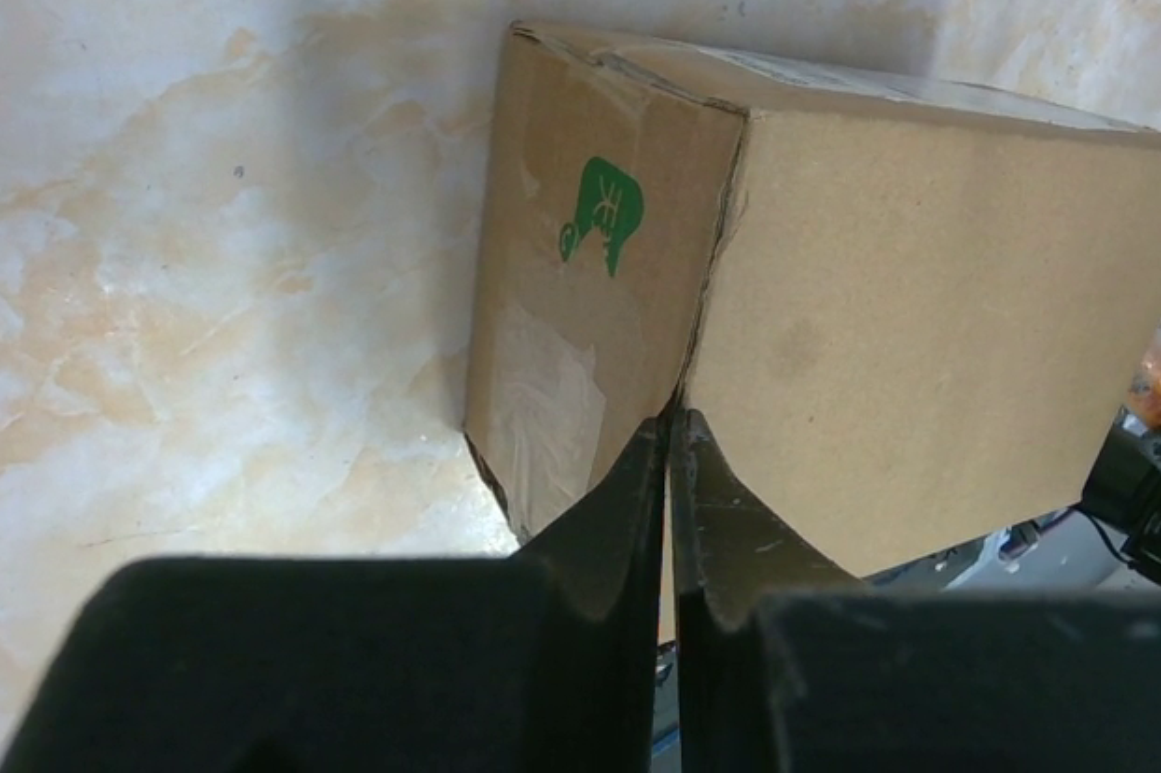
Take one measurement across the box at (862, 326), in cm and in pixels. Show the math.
True size ≈ 19.0 cm
Edges: (479, 272), (1133, 365)
Apparent size = √((1133 − 479)² + (365 − 272)²) = 661 px
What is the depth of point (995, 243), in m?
0.172
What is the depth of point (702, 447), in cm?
12.5
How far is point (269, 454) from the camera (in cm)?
20.2
